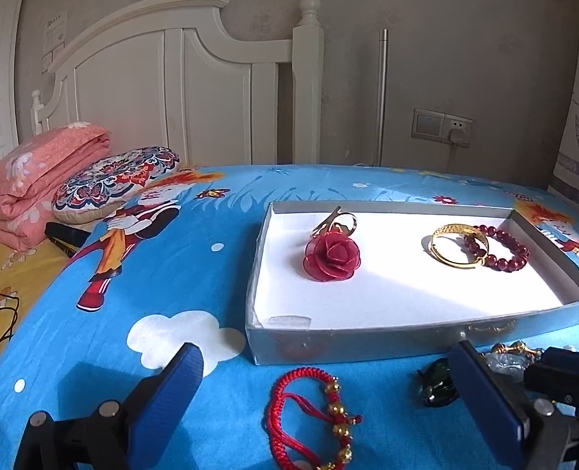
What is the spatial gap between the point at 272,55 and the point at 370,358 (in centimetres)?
80.9

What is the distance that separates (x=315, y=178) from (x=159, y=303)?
300mm

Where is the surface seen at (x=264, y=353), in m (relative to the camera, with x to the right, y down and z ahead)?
(-0.015, 0.066, 0.159)

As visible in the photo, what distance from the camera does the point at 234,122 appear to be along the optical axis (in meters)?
0.853

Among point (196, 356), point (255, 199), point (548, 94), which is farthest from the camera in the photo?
point (548, 94)

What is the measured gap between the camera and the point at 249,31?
75.1 centimetres

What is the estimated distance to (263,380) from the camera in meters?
0.157

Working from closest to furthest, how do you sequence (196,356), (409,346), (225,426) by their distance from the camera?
(196,356), (225,426), (409,346)

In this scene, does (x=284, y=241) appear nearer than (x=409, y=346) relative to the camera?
No

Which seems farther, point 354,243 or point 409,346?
point 354,243

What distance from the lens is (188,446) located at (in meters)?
0.119

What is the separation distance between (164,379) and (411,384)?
0.134 meters

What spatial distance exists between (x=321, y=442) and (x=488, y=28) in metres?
0.963

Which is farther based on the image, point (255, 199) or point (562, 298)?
point (255, 199)

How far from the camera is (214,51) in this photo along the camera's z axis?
76.2 centimetres

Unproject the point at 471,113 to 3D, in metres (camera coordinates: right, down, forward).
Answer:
(0.497, -0.358, 0.680)

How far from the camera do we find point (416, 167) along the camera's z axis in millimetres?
803

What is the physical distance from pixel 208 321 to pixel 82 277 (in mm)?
166

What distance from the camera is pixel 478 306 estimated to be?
19.5 cm

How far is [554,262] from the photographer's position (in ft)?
0.704

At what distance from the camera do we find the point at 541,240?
0.238m

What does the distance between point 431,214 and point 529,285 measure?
0.427ft

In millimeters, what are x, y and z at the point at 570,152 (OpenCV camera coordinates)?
(617, -211, 430)
